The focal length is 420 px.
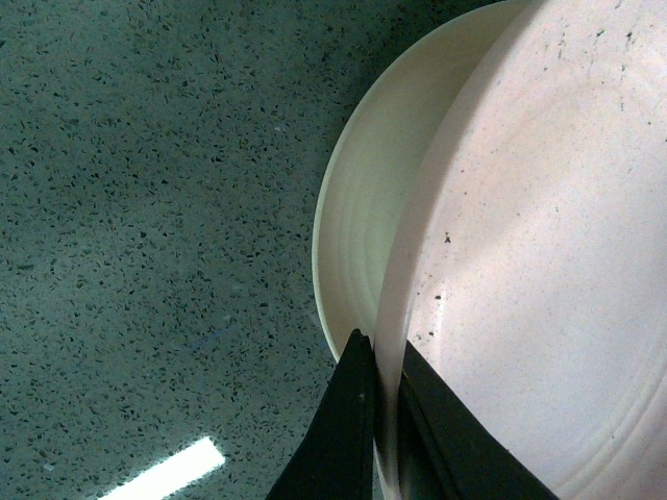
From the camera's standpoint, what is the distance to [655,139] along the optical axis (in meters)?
0.139

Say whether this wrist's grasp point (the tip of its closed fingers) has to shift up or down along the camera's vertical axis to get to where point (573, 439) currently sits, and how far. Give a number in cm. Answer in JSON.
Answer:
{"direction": "down", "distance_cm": 4.9}

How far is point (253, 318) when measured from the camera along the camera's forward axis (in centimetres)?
20.4

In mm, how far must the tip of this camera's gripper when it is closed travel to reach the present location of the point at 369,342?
11

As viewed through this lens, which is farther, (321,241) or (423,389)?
(321,241)

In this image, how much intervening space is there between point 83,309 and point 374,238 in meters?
0.138

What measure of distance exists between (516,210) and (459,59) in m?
0.095

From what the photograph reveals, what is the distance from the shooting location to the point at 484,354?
12.6 cm

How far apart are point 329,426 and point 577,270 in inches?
4.37

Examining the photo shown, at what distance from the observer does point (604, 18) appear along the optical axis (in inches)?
4.28

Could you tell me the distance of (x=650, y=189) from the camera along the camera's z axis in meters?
0.143

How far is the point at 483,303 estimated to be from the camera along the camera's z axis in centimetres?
12.2

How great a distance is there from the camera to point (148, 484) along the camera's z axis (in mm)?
204

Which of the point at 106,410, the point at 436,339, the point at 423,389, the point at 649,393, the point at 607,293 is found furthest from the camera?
the point at 106,410

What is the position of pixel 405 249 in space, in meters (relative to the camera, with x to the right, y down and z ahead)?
(0.014, -0.001, 0.079)

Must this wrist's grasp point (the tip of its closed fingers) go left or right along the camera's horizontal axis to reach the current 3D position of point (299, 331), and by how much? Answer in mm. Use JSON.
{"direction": "left", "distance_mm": 26}

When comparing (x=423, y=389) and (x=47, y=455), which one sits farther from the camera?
(x=47, y=455)

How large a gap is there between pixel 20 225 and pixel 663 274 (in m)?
0.264

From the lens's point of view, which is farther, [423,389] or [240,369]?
[240,369]

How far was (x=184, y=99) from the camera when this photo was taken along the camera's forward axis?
0.184 meters

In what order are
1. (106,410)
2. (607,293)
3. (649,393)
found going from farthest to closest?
(106,410) → (649,393) → (607,293)

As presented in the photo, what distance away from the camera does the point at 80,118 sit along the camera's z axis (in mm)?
178

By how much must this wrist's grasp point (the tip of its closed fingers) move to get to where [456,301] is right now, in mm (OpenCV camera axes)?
(26, -8, 16)

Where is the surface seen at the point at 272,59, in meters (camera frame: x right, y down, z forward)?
(-0.028, -0.090, 0.190)

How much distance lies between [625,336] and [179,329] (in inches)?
7.51

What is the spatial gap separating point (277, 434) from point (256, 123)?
0.156 metres

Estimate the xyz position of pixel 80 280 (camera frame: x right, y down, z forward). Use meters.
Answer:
(-0.114, 0.011, 0.186)
